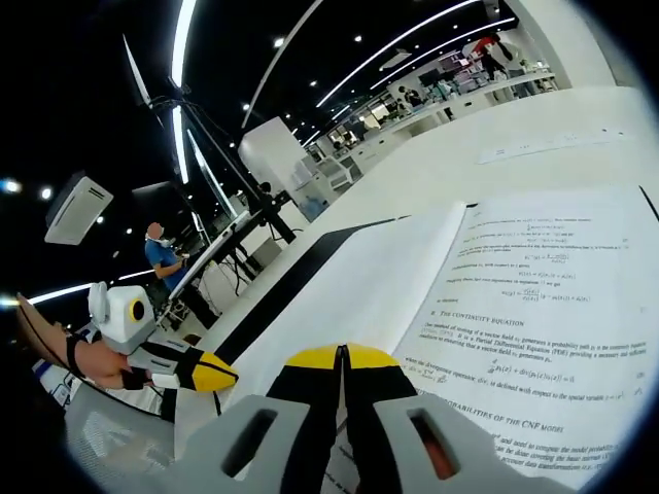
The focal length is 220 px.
how far away is the spot at x=377, y=237 from the camera in this shot
[a] 17.7 cm
[b] 26.3 cm
Answer: b
Which is farther away in this picture, the spot at x=268, y=160 or the spot at x=202, y=258?
[a] the spot at x=202, y=258
[b] the spot at x=268, y=160
Answer: b
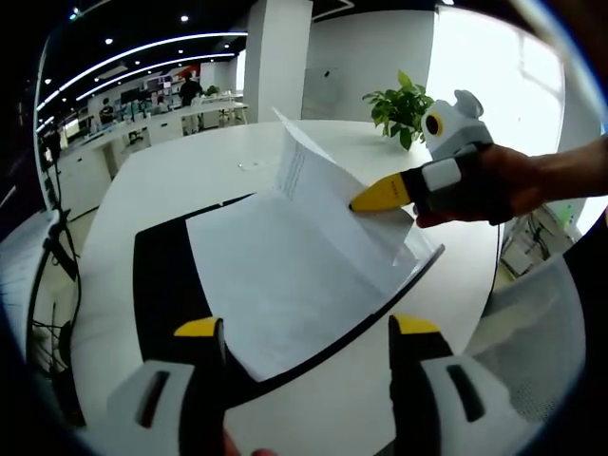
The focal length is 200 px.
how far away is the folder seen at x=162, y=275 from the camera in this shot
[a] 38.4 cm
[b] 22.2 cm
Answer: b
Which is farther away in this picture, the spot at x=290, y=221 or the spot at x=339, y=327?
[a] the spot at x=339, y=327
[b] the spot at x=290, y=221
Answer: b
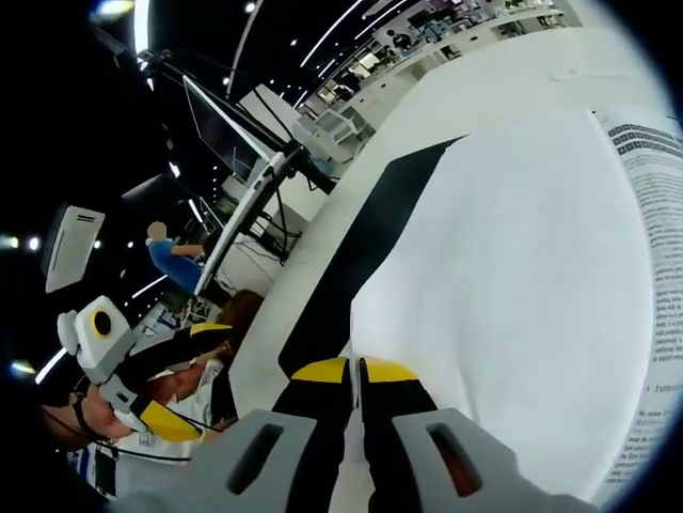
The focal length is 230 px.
how far away is the white page seen at x=503, y=267 from the camera in this shot
[a] 10.6 cm
[b] 5.3 cm
[c] 2.6 cm
[d] 21.4 cm
Answer: a
Which is farther away in this picture, the spot at x=238, y=114 or the spot at x=239, y=98?
[a] the spot at x=239, y=98
[b] the spot at x=238, y=114
Answer: a
